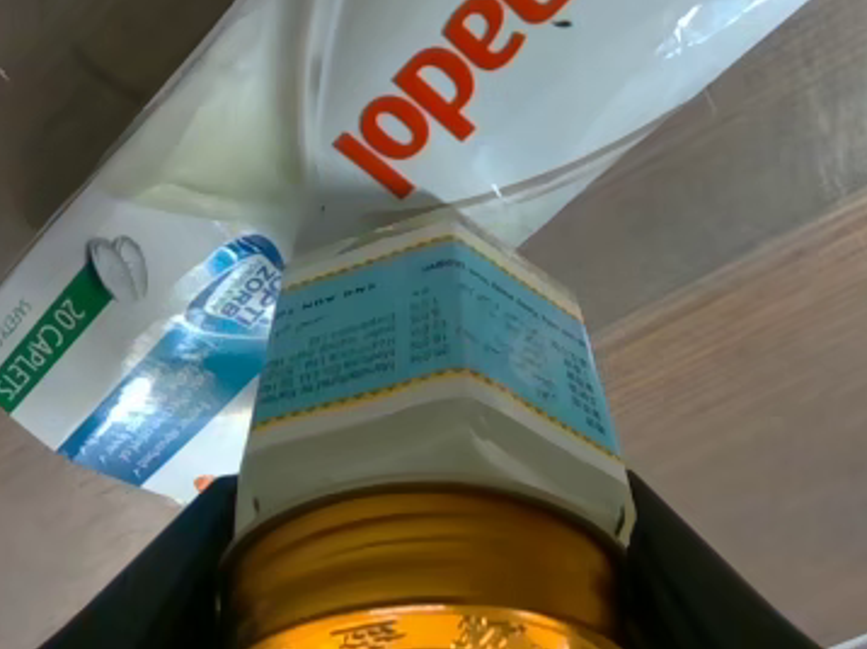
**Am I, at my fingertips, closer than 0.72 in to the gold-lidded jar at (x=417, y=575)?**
No

